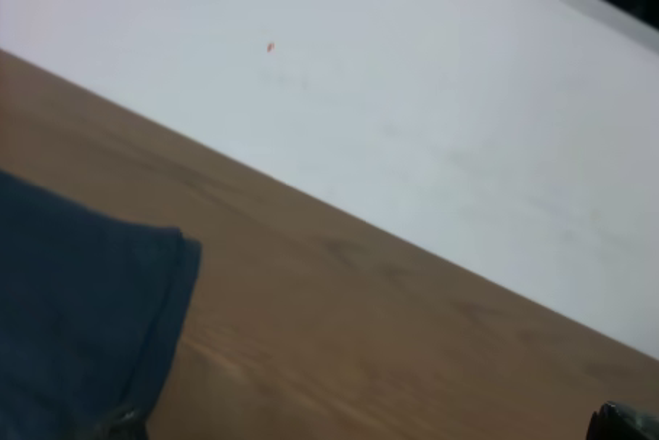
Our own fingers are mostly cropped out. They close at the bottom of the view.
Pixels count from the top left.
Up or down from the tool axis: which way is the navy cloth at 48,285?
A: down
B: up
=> A
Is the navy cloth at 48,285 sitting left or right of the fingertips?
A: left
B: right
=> A
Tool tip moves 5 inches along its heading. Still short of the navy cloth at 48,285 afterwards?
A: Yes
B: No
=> A
